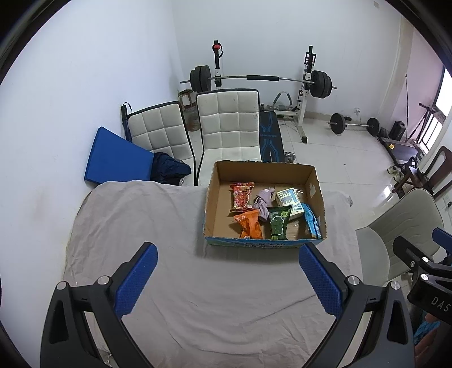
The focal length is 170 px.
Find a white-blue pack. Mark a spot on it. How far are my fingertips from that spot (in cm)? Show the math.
Where the fingertips would meet: at (227, 237), depth ≈ 13.1 cm
White-blue pack: at (289, 198), depth ≈ 51.1 cm
Forward = object depth - fingertip depth = 51.1 - 13.1 = 38.0 cm
Right of the fingertips ≈ 19.3 cm
Down from the fingertips ≈ -1.5 cm
Total distance = sqrt(forward^2 + right^2 + down^2) = sqrt(38.0^2 + 19.3^2 + (-1.5)^2) = 42.6 cm
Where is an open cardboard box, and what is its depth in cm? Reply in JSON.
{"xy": [215, 195], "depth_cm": 54.7}
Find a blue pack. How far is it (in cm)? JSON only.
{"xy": [311, 219], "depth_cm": 44.6}
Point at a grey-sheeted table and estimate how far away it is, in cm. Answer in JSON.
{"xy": [136, 221], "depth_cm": 56.1}
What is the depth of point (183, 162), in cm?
109.6
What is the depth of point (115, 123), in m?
0.802
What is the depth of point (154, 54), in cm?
103.5
